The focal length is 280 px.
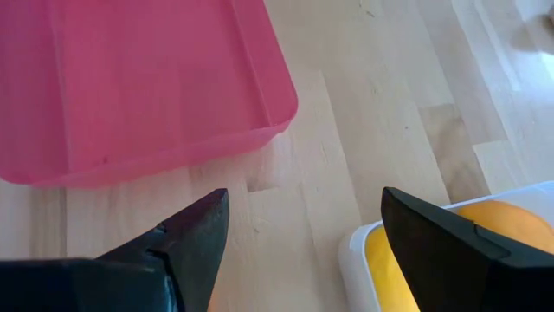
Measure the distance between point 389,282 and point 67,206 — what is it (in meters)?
0.247

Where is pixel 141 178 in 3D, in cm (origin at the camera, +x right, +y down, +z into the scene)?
(-11.1, 1.9, 23.3)

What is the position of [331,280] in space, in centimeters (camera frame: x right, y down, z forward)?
(4.6, 10.3, 23.3)

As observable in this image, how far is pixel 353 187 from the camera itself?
0.258 metres

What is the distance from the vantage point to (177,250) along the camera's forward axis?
6.6 cm

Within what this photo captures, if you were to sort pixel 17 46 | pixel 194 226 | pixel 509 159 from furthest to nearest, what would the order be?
pixel 509 159, pixel 17 46, pixel 194 226

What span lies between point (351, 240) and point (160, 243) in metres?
0.173

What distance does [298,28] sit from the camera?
297mm

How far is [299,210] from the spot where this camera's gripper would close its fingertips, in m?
0.139

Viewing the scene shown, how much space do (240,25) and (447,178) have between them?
25.7 centimetres

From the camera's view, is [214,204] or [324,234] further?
[324,234]

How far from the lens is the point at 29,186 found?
21.8cm

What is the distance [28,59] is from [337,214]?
0.303 m

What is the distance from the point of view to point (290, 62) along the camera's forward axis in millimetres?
285

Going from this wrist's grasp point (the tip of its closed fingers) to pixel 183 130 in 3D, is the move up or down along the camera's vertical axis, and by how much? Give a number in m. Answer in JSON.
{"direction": "up", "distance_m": 0.041}

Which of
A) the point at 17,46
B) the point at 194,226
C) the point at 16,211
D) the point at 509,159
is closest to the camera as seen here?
the point at 194,226

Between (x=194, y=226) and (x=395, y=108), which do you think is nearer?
(x=194, y=226)

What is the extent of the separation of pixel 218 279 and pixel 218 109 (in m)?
0.144

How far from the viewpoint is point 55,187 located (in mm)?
220

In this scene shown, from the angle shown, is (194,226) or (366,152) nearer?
(194,226)

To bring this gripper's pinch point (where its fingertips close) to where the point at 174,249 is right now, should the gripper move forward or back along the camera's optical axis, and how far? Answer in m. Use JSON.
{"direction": "back", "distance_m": 0.045}

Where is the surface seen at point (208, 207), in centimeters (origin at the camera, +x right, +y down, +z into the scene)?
(-2.1, 1.6, 8.8)

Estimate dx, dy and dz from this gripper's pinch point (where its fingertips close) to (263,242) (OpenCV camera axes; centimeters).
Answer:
(-2.1, 5.3, 12.4)

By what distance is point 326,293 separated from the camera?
229 millimetres

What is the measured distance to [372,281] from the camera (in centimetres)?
17.8

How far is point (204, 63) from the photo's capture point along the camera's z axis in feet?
0.883

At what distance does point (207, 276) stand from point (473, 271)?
6.9 centimetres
